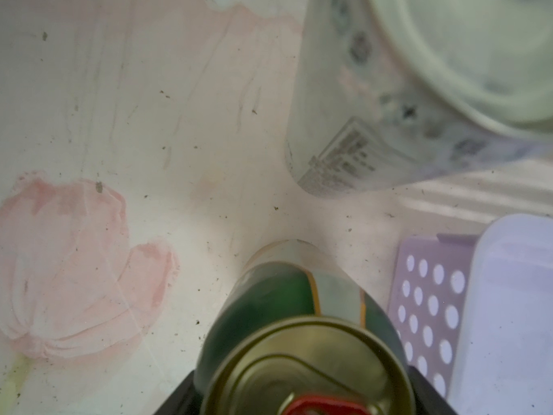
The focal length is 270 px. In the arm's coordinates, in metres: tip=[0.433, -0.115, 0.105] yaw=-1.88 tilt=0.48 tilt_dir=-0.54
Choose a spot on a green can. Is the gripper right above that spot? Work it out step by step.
Green can: pixel (303, 384)
Going straight down, the gripper lands at: (302, 384)
Gap right in the picture ≈ -0.003 m
Gap up in the picture ≈ 0.016 m
Picture right, in the arm's axes = (cos(yaw), sin(yaw)) = (cos(-1.88), sin(-1.88)) = (-0.304, -0.953)
Picture up, in the arm's axes = (-sin(yaw), cos(yaw)) = (0.953, -0.304)
Move = gap right · picture right + gap up · picture up = -0.003 · (-0.304, -0.953) + 0.016 · (0.953, -0.304) = (0.016, -0.002) m
Target = tip + move = (0.433, -0.115) + (0.016, -0.002) = (0.449, -0.117) m
Distance to move = √(0.016² + (-0.002)²) = 0.016 m
Lined up (within 0.02 m)? 0.016 < 0.02, so yes
